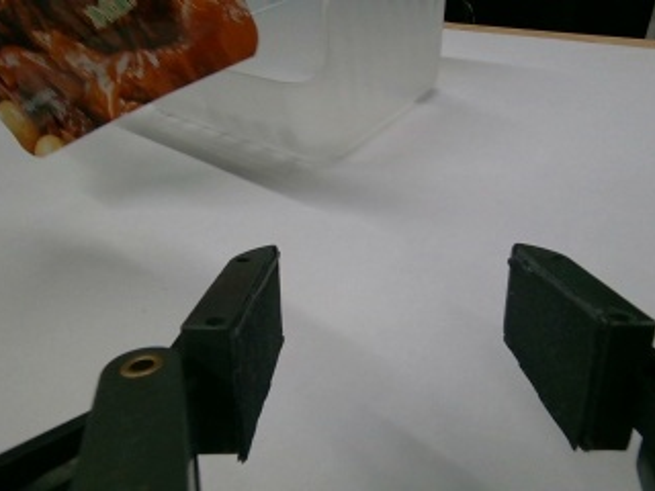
Q1. How far off is the point at column 608, row 158 from whoever took this picture? Tell me briefly.
A1. Looks like 0.224 m.

Q2. Estimate the distance from the camera to the point at column 328, row 408. Tell me briefly.
A2. Somewhere near 0.149 m.

Q3. I'd like the distance from the camera to the point at column 367, row 385. Tell me briefly.
A3. Looks like 0.153 m.

Q4. what's the gap in depth from the point at column 496, row 395 to the point at column 41, row 244
Tell me briefly.
A4. About 0.110 m further away.

Q5. Nearer to camera: the point at column 514, row 72, or the point at column 338, row 438? Tell me briefly.
A5. Looks like the point at column 338, row 438.

